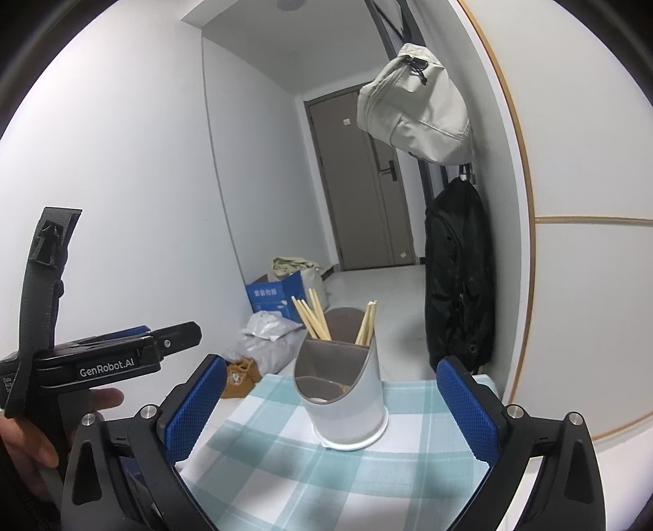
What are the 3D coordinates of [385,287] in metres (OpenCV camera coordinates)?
(0.429, 0.038, 2.077)

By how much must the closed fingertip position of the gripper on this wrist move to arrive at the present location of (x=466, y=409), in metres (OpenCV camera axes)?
(0.049, 0.011, -0.052)

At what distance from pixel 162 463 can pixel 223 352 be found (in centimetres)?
143.3

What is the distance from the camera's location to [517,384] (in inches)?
13.13

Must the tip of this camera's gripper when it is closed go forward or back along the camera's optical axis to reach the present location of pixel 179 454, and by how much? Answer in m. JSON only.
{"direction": "back", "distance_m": 0.069}

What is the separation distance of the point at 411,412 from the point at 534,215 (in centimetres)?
33.9

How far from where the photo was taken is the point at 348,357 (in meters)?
0.31

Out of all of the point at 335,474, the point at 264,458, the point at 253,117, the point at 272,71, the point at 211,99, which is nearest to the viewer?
the point at 335,474

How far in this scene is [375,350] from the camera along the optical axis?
0.29 metres

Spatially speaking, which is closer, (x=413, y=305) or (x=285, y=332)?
(x=285, y=332)

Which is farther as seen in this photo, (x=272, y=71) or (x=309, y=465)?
(x=272, y=71)

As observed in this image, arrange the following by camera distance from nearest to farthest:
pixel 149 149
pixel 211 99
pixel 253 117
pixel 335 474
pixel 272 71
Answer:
pixel 335 474, pixel 149 149, pixel 211 99, pixel 253 117, pixel 272 71

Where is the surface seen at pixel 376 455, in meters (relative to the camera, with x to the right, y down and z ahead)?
(0.057, 0.231, 0.277)

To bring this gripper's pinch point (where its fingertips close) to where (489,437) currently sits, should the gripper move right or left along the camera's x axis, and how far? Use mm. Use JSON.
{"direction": "right", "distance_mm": 51}

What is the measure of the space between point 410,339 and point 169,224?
4.528 feet

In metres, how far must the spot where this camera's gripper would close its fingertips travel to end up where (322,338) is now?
0.23

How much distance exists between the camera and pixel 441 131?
1.132 feet

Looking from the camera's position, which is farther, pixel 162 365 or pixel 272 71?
pixel 272 71

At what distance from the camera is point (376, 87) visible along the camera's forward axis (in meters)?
0.33

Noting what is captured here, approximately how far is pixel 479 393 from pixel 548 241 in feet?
1.03

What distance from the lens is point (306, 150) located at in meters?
2.44

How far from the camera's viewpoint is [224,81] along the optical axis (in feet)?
4.27

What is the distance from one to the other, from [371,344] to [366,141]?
2.50m

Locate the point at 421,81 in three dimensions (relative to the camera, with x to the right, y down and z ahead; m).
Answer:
(0.153, -0.353, 0.315)

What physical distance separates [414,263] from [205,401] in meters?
2.63

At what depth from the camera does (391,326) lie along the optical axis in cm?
144.9

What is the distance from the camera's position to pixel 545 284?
0.27m
